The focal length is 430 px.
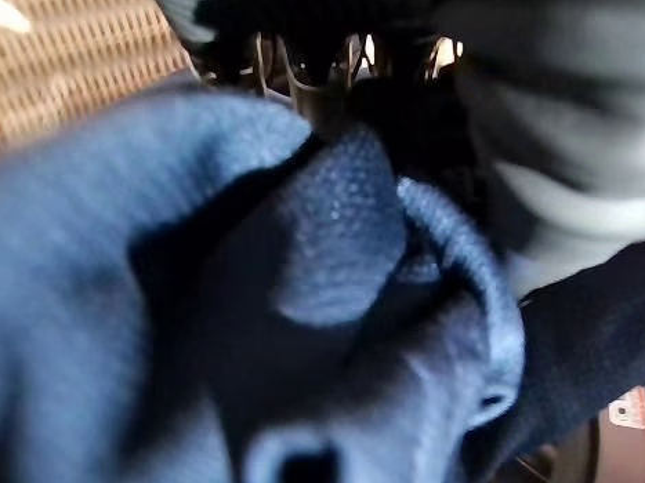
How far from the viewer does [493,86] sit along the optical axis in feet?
0.20

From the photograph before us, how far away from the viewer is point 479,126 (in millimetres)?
68

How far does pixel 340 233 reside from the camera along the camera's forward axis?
0.214ft

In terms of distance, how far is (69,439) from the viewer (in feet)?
0.16

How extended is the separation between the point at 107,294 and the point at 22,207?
14mm

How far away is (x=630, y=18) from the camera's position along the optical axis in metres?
0.04

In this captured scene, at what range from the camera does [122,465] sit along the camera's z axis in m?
0.05

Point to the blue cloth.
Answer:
[166,348]

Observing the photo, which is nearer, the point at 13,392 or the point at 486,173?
the point at 13,392

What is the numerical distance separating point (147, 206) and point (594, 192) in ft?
0.21

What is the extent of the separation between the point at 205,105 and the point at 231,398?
0.04 meters

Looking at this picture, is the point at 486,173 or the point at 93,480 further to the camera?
the point at 486,173

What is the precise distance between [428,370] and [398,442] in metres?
0.01

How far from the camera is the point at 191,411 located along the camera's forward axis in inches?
2.15

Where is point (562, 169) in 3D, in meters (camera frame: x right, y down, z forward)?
(0.035, -0.010, 0.062)

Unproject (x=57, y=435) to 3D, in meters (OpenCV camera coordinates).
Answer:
(-0.031, 0.023, 0.050)

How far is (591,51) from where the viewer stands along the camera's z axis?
0.05m
